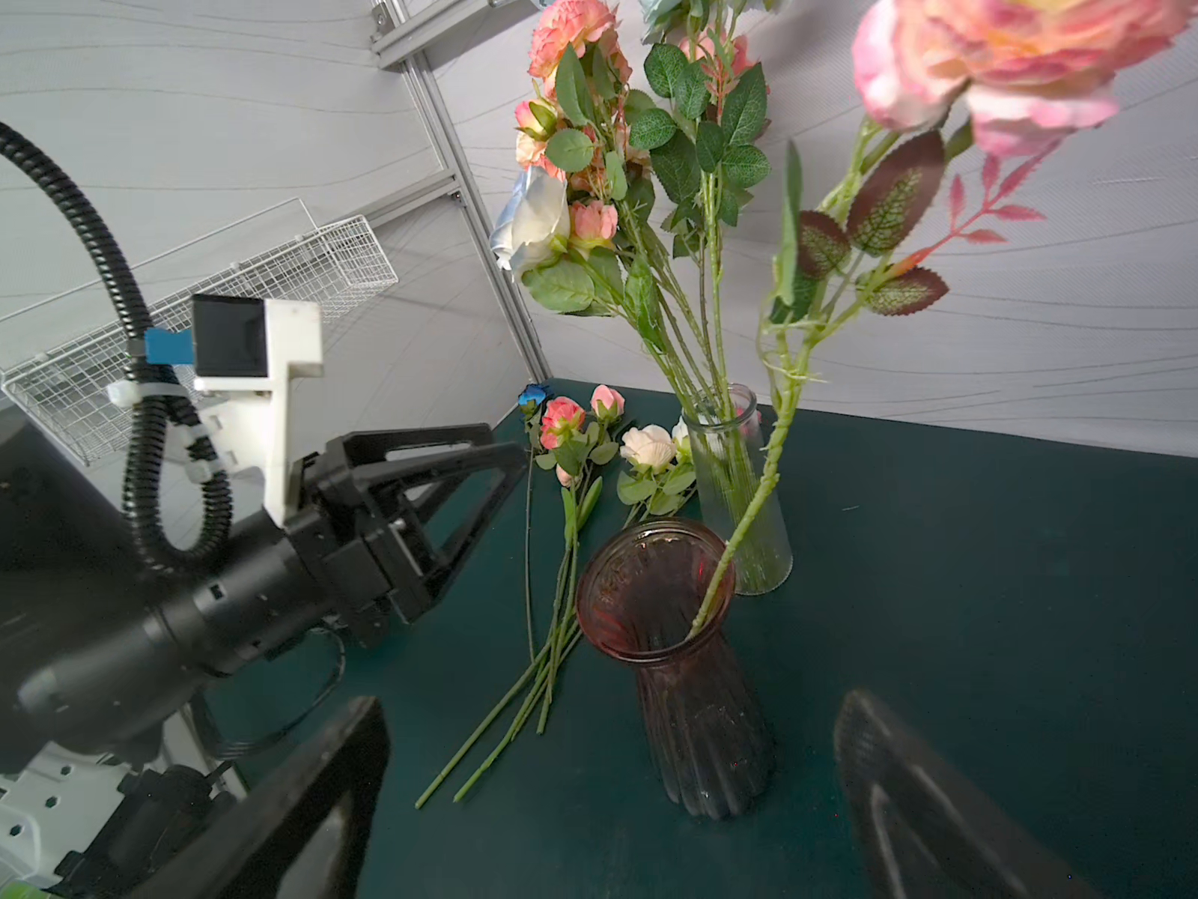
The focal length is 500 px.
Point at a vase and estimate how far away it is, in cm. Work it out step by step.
Location: (649, 575)
Edges: (638, 524), (707, 815)
Size in the image = √((707 − 638)² + (815 − 524)²) = 299 px
True size ≈ 21.7 cm
Depth = focal length × true size / size in the image = 500 × 21.7 / 299 = 36.3 cm
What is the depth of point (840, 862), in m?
0.351
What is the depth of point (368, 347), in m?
0.824
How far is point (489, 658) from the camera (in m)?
0.569
